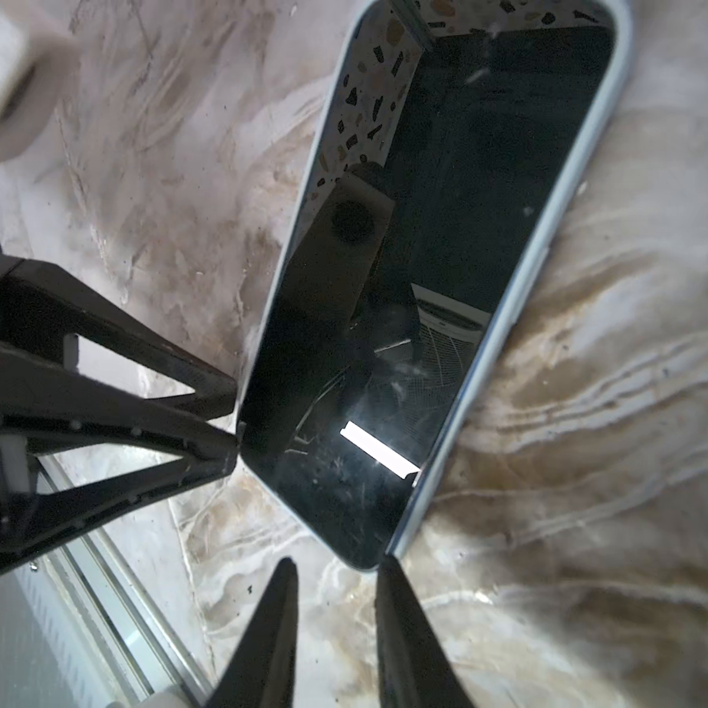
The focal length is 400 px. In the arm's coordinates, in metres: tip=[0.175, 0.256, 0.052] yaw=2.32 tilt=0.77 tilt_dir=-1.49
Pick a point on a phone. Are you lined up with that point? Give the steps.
Phone: at (473, 97)
Where the gripper would land, going straight down: (393, 531)
Error right in the picture: about 0.023 m
Error up in the picture: about 0.113 m
Picture right, in the arm's axes = (cos(yaw), sin(yaw)) = (cos(2.32), sin(2.32)) = (-0.681, 0.732)
Picture up, in the arm's axes = (-sin(yaw), cos(yaw)) = (-0.732, -0.681)
Move = error right * picture right + error up * picture up = 0.023 * (-0.681, 0.732) + 0.113 * (-0.732, -0.681) = (-0.098, -0.060) m
Goal = tip + move = (0.175, 0.256) + (-0.098, -0.060) = (0.077, 0.196) m
Distance to move = sqrt((-0.098)^2 + (-0.060)^2) = 0.115 m
Lined up (within 0.02 m)? 0.115 >= 0.02, so no
